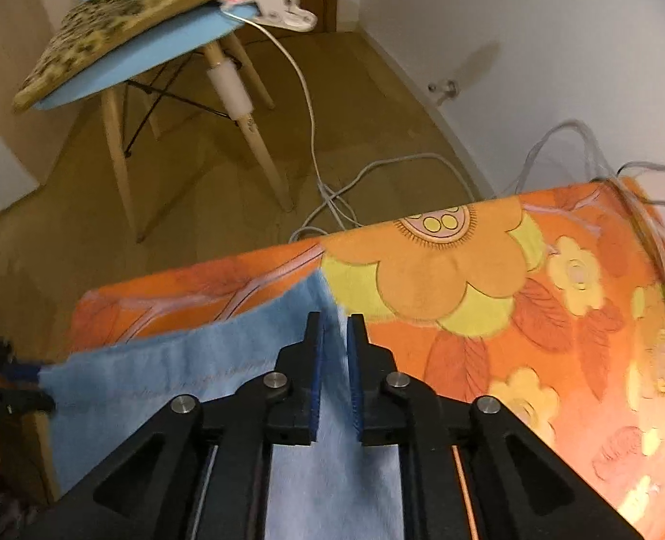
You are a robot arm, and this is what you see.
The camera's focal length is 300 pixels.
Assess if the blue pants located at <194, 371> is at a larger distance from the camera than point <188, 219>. no
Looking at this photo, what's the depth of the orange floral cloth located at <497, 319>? 16.0 cm
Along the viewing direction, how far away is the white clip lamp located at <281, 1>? 21.5 cm
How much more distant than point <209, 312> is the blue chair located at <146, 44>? 4.9 cm
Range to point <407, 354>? 15.2 cm
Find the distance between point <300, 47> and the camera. 94.0 cm
